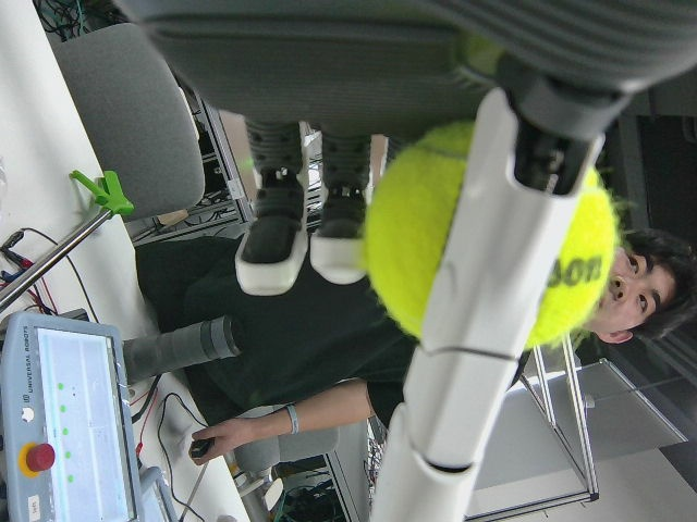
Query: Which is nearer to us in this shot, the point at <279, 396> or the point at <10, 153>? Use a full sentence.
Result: Of the point at <279, 396> and the point at <10, 153>, the camera is closer to the point at <10, 153>.
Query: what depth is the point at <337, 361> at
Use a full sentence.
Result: The point at <337, 361> lies at roughly 39.1 in from the camera.
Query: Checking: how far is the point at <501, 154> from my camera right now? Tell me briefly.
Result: The depth of the point at <501, 154> is 2.9 in.
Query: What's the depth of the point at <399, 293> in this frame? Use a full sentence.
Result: From where the picture was taken, the point at <399, 293> is about 4.1 in away.
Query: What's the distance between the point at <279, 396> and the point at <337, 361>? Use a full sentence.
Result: The straight-line distance between the point at <279, 396> and the point at <337, 361> is 5.4 in.
